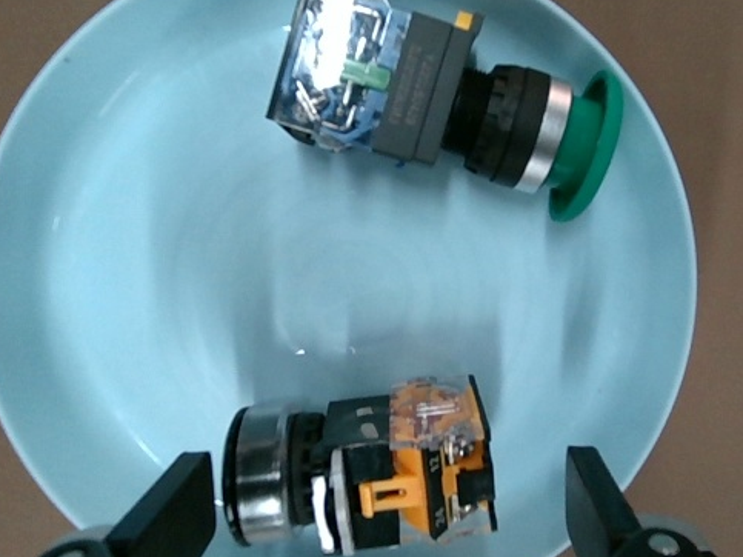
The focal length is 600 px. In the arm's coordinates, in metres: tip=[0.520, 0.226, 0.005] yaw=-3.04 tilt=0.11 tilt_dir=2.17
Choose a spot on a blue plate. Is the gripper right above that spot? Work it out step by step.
Blue plate: pixel (182, 266)
Going straight down, the gripper lands at: (393, 461)
Offset right in the picture ≈ -0.057 m
Offset up in the picture ≈ 0.054 m
Picture right, in the arm's axes = (cos(yaw), sin(yaw)) = (cos(-3.04), sin(-3.04)) = (-0.995, -0.101)
Picture up, in the arm's axes = (-sin(yaw), cos(yaw)) = (0.101, -0.995)
Move = offset right * picture right + offset up * picture up = -0.057 * (-0.995, -0.101) + 0.054 * (0.101, -0.995) = (0.062, -0.048) m
Target = tip + move = (0.520, 0.226) + (0.062, -0.048) = (0.582, 0.178) m
Distance to move = sqrt(0.062^2 + (-0.048)^2) = 0.078 m
Lined up (within 0.02 m)? 0.078 >= 0.02, so no
